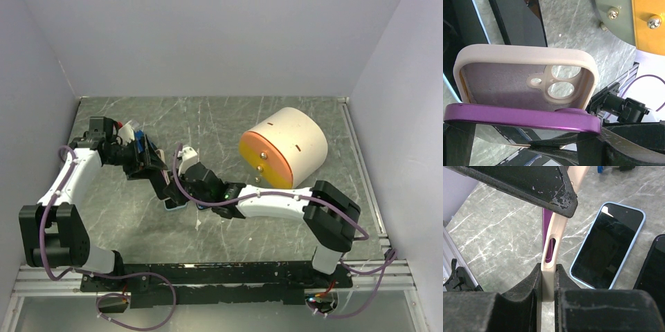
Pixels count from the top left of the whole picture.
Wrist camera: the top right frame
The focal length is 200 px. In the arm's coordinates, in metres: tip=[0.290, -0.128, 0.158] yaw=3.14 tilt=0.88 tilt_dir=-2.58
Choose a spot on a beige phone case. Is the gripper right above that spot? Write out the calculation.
Beige phone case: pixel (524, 79)
Spot straight below the gripper: (448, 69)
Error right in the image ≈ -0.020 m, ignoring height (the point only appears right of the landing spot because of the viewpoint)
Error up in the image ≈ 0.041 m, ignoring height (the point only appears below the landing spot because of the viewpoint)
Image right, in the arm's axes = (cos(yaw), sin(yaw)) = (cos(3.14), sin(3.14)) = (-1.000, 0.002)
Image up, in the arm's axes = (-sin(yaw), cos(yaw)) = (-0.002, -1.000)
Move = error right * image right + error up * image up = -0.020 * (-1.000, 0.002) + 0.041 * (-0.002, -1.000) = (0.020, -0.041) m
Goal = tip + move = (0.290, -0.128) + (0.020, -0.041) = (0.310, -0.169) m
Length of the move = sqrt(0.020^2 + (-0.041)^2) = 0.046 m
Lined up (within 0.02 m)? 0.046 >= 0.02, so no
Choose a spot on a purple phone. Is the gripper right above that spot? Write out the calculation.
Purple phone: pixel (521, 118)
Spot straight below the gripper: (448, 69)
Error right in the image ≈ -0.036 m, ignoring height (the point only appears right of the landing spot because of the viewpoint)
Error up in the image ≈ 0.031 m, ignoring height (the point only appears below the landing spot because of the viewpoint)
Image right, in the arm's axes = (cos(yaw), sin(yaw)) = (cos(3.14), sin(3.14)) = (-1.000, 0.002)
Image up, in the arm's axes = (-sin(yaw), cos(yaw)) = (-0.002, -1.000)
Move = error right * image right + error up * image up = -0.036 * (-1.000, 0.002) + 0.031 * (-0.002, -1.000) = (0.036, -0.031) m
Goal = tip + move = (0.290, -0.128) + (0.036, -0.031) = (0.326, -0.159) m
Length of the move = sqrt(0.036^2 + (-0.031)^2) = 0.048 m
Lined up (within 0.02 m)? 0.048 >= 0.02, so no
